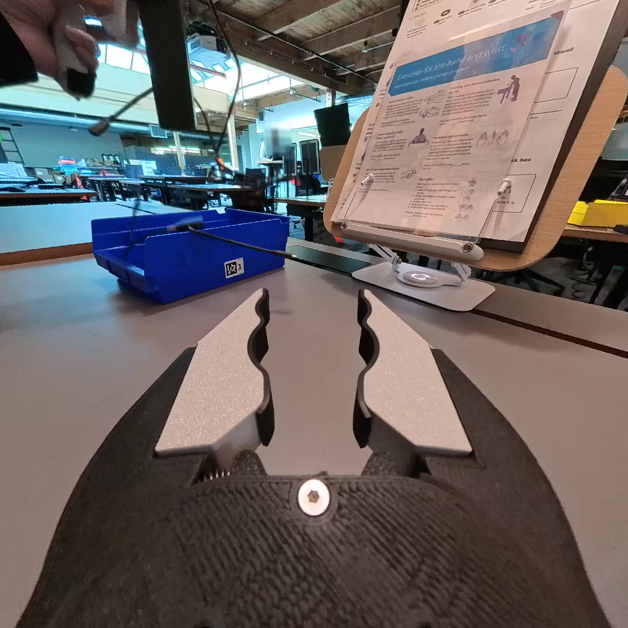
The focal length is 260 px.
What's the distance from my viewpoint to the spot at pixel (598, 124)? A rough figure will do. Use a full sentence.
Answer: The distance from the camera to the spot at pixel (598, 124) is 0.28 m.
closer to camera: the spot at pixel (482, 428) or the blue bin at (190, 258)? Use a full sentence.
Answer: The spot at pixel (482, 428) and the blue bin at (190, 258) differ in depth, and the closer of them is the spot at pixel (482, 428).
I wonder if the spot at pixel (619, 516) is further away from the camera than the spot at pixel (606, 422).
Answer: No.
